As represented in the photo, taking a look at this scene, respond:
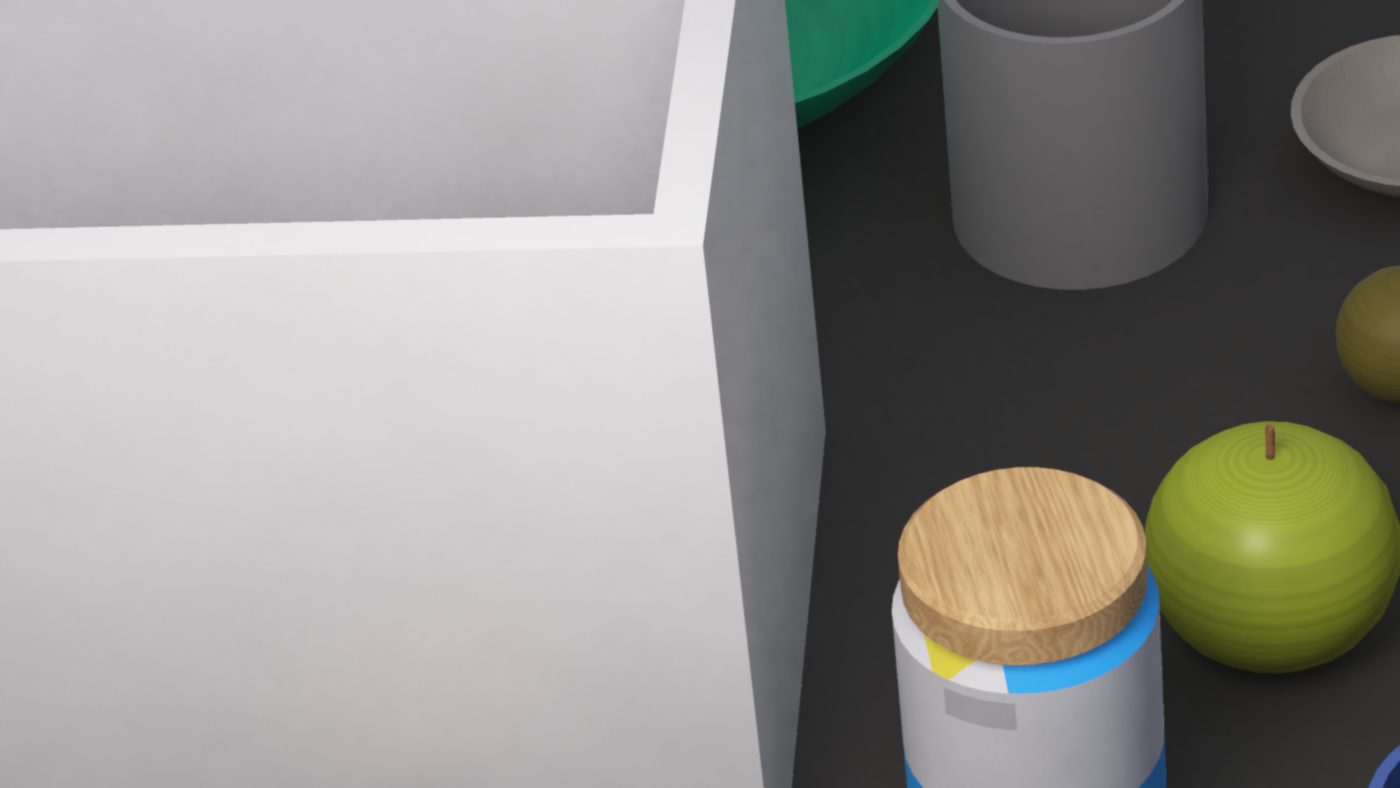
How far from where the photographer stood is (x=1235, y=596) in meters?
1.248

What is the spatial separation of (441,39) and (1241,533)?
0.833ft

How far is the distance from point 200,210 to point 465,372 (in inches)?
9.25

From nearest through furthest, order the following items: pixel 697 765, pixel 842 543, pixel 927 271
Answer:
pixel 697 765
pixel 842 543
pixel 927 271

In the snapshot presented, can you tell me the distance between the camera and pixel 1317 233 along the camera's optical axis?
143.4 cm

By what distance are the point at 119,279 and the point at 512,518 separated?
4.44 inches

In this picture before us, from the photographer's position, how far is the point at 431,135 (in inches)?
51.62

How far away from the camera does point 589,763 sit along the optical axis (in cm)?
119.8

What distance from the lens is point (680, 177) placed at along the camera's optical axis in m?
1.112

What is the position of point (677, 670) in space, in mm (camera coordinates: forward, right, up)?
(1175, -6, -68)

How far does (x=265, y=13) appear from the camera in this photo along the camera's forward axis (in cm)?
129.0

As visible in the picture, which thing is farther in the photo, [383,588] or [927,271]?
[927,271]

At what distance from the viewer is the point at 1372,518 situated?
1254 millimetres

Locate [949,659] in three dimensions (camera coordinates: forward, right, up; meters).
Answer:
(1.152, 0.060, -0.064)

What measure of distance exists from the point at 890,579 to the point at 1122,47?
172mm

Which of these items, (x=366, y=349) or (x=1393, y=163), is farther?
(x=1393, y=163)

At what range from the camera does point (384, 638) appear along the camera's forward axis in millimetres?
1176
